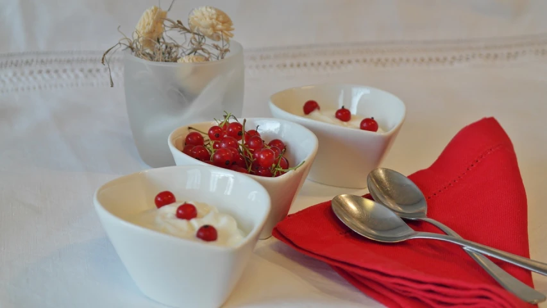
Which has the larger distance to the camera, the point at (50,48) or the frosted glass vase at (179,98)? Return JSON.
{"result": "point at (50,48)"}
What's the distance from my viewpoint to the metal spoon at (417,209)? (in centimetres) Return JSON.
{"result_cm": 50.3}
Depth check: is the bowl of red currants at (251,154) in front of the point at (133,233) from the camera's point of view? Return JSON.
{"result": false}
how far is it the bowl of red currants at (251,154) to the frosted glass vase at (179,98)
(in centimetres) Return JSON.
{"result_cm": 8.2}
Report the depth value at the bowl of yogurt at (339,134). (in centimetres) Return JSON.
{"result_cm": 54.9}
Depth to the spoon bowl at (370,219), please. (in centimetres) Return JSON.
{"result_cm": 48.7}
